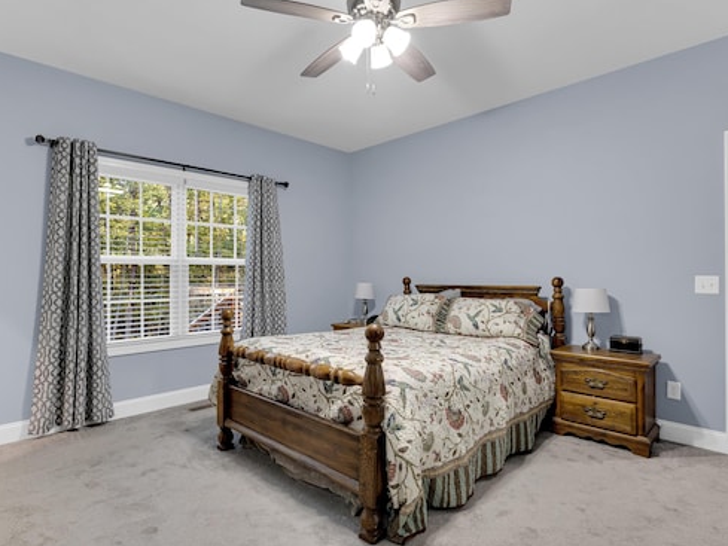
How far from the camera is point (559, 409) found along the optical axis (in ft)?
10.8

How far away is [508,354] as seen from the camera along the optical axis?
2.93 m

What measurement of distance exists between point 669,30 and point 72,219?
4.33m

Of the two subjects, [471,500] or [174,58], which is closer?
[471,500]

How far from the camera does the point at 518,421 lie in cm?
288

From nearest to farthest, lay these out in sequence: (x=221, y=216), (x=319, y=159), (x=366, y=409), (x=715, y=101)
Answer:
(x=366, y=409) → (x=715, y=101) → (x=221, y=216) → (x=319, y=159)

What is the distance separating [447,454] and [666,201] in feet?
8.16

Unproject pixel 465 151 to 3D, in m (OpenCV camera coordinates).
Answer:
(1.00, -1.21, 4.39)

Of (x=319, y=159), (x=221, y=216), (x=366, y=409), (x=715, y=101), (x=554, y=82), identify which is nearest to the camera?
(x=366, y=409)

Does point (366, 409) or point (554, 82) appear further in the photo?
point (554, 82)

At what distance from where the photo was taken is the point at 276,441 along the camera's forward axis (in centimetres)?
257

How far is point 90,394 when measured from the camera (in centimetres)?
335

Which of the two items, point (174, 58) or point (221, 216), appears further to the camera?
point (221, 216)

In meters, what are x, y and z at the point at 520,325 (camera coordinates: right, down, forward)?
(1.17, 0.39, 3.34)

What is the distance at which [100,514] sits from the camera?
7.15ft

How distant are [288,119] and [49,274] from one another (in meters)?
2.49

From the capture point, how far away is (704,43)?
10.0 ft

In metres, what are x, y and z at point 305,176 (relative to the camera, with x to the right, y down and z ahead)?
(-0.67, -1.11, 5.05)

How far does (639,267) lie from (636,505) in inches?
69.3

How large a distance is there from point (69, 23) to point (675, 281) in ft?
14.5

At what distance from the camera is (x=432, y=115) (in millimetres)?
4319

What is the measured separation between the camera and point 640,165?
11.0 ft

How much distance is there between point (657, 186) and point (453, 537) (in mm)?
2820
